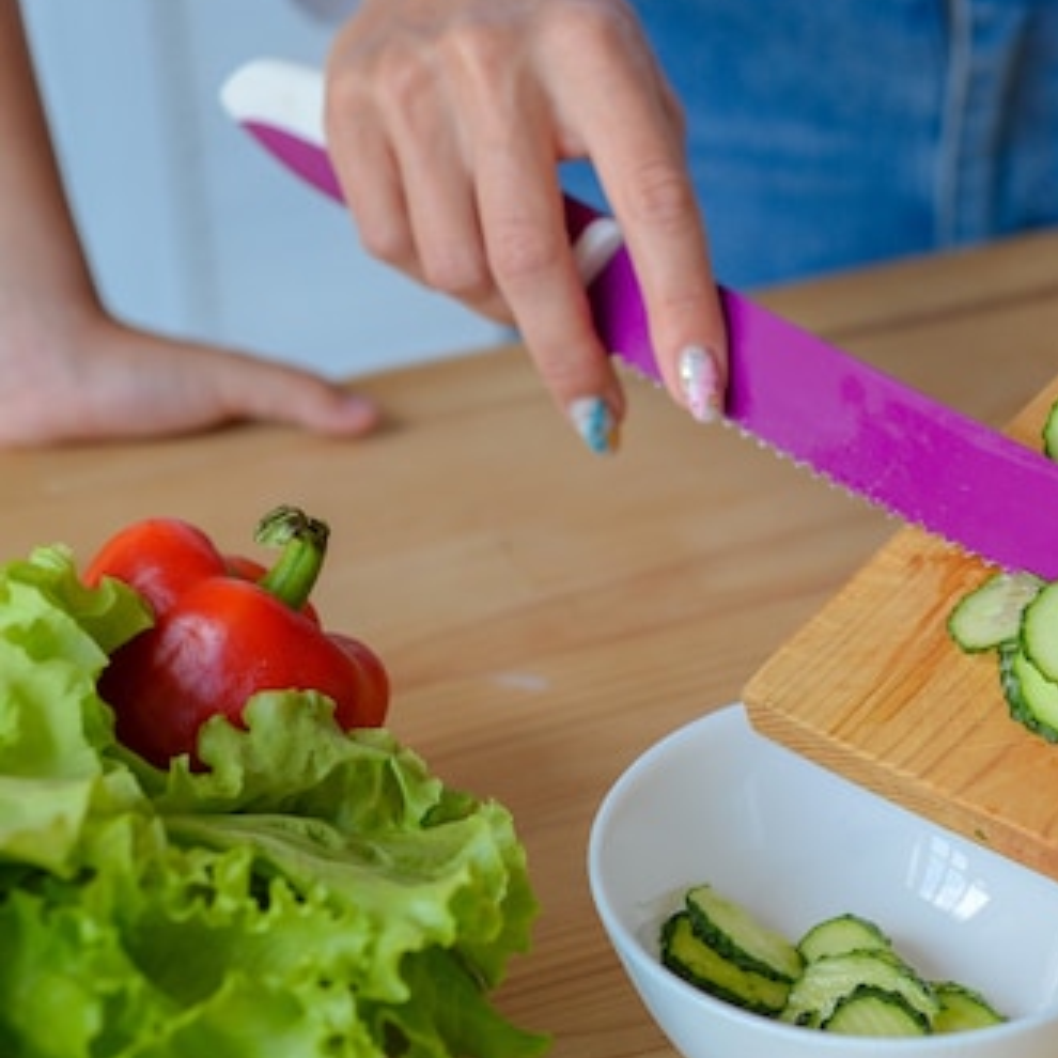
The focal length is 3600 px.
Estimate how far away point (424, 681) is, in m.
1.031
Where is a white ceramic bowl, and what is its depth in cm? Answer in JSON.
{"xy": [864, 873], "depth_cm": 94.3}
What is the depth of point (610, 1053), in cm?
91.3
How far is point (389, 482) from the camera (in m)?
1.116
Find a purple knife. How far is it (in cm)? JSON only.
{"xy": [867, 418], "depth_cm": 95.0}
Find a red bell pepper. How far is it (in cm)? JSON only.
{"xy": [226, 633], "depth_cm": 88.7}
